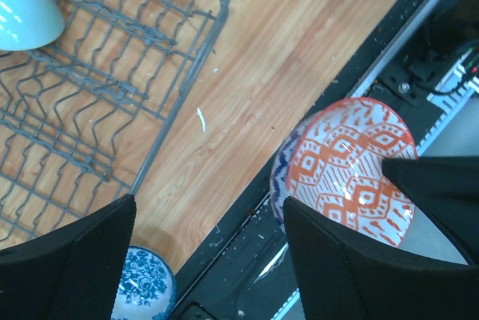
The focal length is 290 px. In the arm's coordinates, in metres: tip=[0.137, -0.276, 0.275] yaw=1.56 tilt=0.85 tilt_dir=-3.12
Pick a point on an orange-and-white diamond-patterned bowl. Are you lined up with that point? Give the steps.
Orange-and-white diamond-patterned bowl: at (358, 135)
Where the gripper would land if it went straight down: (217, 171)
Offset right in the picture ≈ 0.106 m
Offset up in the picture ≈ 0.040 m
Picture right, in the arm's axes = (cos(yaw), sin(yaw)) = (cos(1.56), sin(1.56)) = (0.011, 1.000)
Picture up, in the arm's axes = (-sin(yaw), cos(yaw)) = (-1.000, 0.011)
Move = offset right × picture right + offset up × picture up = 0.106 × (0.011, 1.000) + 0.040 × (-1.000, 0.011) = (-0.039, 0.106) m
Target = tip + move = (0.137, -0.276) + (-0.039, 0.106) = (0.098, -0.170) m
Length of the move = √((-0.039)² + 0.106²) = 0.113 m
Lined up (within 0.02 m)? 0.113 ≥ 0.02, so no
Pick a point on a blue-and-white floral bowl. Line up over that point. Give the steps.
Blue-and-white floral bowl: at (146, 297)
Where the gripper would land if it went straight down: (217, 171)
Offset right in the picture ≈ -0.097 m
Offset up in the picture ≈ -0.183 m
Picture right, in the arm's axes = (cos(yaw), sin(yaw)) = (cos(1.56), sin(1.56)) = (0.011, 1.000)
Picture up, in the arm's axes = (-sin(yaw), cos(yaw)) = (-1.000, 0.011)
Move = offset right × picture right + offset up × picture up = -0.097 × (0.011, 1.000) + (-0.183) × (-1.000, 0.011) = (0.182, -0.099) m
Target = tip + move = (0.137, -0.276) + (0.182, -0.099) = (0.319, -0.375) m
Length of the move = √(0.182² + (-0.099)²) = 0.207 m
Lined up before moving (within 0.02 m)? 0.207 ≥ 0.02, so no
